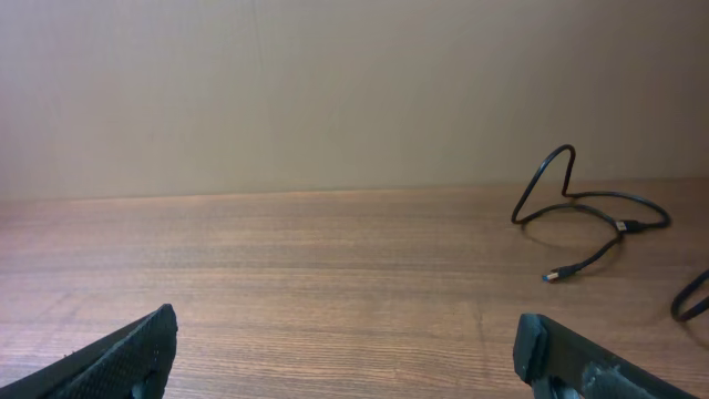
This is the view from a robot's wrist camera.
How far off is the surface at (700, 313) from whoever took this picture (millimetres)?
322

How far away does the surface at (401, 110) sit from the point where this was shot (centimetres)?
57.7

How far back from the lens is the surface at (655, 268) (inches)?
14.9

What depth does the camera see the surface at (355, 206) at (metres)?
0.578

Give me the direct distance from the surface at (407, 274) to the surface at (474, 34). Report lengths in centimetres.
35.9

